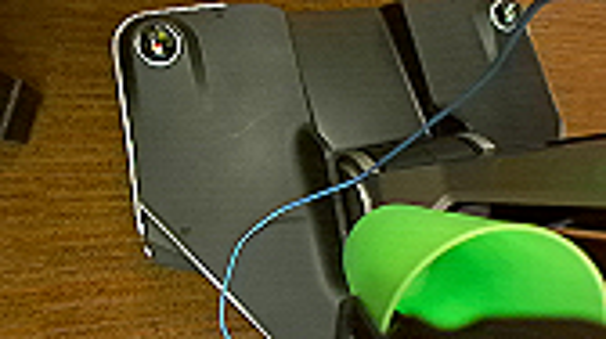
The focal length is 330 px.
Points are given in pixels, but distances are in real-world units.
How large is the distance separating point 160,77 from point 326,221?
27.1cm

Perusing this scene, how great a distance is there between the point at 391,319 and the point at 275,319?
27.7 cm

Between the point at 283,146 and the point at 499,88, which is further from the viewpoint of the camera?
the point at 499,88

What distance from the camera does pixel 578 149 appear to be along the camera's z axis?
0.179 m

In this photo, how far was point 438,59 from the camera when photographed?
0.506m

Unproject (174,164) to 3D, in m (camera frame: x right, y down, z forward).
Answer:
(-0.153, -0.007, 0.391)

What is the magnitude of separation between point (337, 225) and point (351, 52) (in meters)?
0.276

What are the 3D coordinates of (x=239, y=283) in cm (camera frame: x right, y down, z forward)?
(-7.1, 12.7, 36.7)

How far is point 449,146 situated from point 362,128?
129 mm

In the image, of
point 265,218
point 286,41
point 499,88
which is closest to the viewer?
point 265,218

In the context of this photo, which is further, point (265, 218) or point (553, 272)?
point (265, 218)

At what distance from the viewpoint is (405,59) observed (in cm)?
51.4

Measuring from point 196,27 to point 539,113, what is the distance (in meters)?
0.543

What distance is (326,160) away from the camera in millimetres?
381

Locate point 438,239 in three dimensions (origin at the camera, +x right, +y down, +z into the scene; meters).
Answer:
(0.049, 0.025, 0.118)

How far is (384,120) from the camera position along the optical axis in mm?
492

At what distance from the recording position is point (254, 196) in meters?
0.396

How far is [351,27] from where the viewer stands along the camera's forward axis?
513mm

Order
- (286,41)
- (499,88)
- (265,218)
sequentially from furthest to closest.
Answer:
(499,88)
(286,41)
(265,218)

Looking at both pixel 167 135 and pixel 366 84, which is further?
pixel 366 84

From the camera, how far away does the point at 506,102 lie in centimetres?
52.1

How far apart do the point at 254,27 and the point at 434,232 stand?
0.406 meters

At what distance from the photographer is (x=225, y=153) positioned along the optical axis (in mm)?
403
